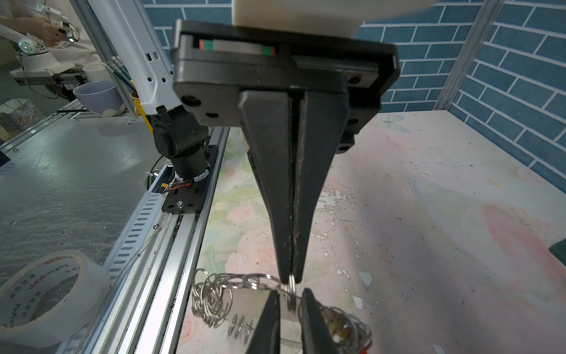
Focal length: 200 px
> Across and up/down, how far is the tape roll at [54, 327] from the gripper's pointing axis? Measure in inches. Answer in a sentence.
Move the gripper 10.3 inches left and 5.7 inches down.
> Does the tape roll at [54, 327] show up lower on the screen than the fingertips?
Yes.
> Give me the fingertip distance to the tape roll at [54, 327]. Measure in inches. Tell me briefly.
About 12.1 inches.
